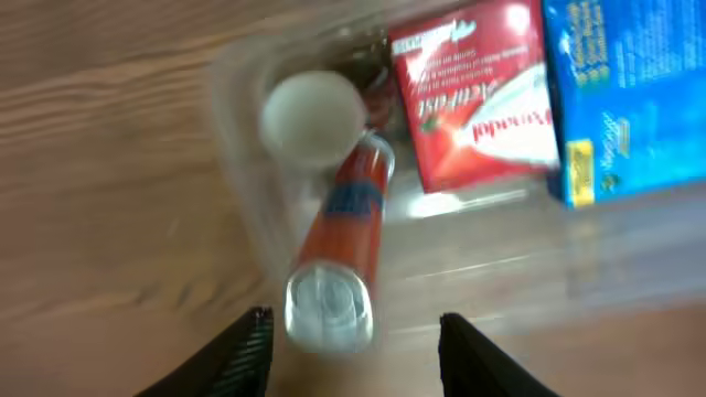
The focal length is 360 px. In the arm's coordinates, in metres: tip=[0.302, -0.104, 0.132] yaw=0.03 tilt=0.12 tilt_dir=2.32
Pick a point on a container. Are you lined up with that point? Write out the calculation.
Container: at (505, 259)
Spot straight below the gripper: (372, 169)
Error right in the picture: about 0.096 m
Error up in the picture: about -0.063 m
Picture right, in the arm's axes = (cos(yaw), sin(yaw)) = (cos(0.03), sin(0.03)) = (1.000, 0.030)
Picture up, in the arm's axes = (-sin(yaw), cos(yaw)) = (-0.030, 1.000)
Move = error right * picture right + error up * picture up = 0.096 * (1.000, 0.030) + (-0.063) * (-0.030, 1.000) = (0.098, -0.060) m
New position = tip + move = (0.302, -0.104) + (0.098, -0.060) = (0.400, -0.164) m
Distance to move = sqrt(0.098^2 + (-0.060)^2) = 0.115 m
Lined up (within 0.02 m)? 0.115 >= 0.02, so no
